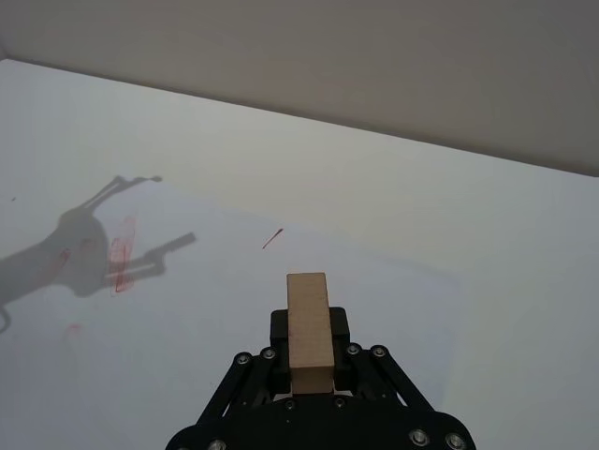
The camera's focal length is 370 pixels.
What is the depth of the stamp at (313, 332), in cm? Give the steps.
Actual size ≈ 1.8 cm
Opposite edges: (287, 334), (331, 332)
Apparent size = √((331 − 287)² + (334 − 332)²) = 44 px
Distance from the camera = focal length × actual size ÷ apparent size = 370 × 1.8 ÷ 44 = 15.1 cm
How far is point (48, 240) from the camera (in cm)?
29.3
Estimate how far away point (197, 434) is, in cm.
9.9
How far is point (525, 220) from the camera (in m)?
0.252
